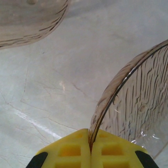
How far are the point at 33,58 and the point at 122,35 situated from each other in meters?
0.112

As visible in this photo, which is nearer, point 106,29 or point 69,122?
point 106,29

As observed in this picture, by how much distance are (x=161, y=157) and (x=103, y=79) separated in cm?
22.3

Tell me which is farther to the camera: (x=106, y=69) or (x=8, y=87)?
(x=106, y=69)

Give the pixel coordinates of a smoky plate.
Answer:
(151, 101)

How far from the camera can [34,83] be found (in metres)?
0.158

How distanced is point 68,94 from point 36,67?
0.161 feet

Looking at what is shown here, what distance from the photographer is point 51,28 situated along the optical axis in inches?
5.82

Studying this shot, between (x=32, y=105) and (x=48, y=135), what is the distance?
0.048m

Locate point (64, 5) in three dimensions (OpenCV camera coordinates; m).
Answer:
(-0.021, -0.083, 0.145)

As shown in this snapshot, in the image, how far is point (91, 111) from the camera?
19.1 cm

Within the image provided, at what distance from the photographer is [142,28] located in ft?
0.585

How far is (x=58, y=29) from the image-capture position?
15.0 centimetres

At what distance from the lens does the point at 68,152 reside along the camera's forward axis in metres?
0.072

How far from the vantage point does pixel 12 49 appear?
14.3 cm

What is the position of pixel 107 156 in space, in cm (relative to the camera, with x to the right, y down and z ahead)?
(1.0, 3.1, 5.9)

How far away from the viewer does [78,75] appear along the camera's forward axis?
171 millimetres

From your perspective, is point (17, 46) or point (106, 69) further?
point (106, 69)
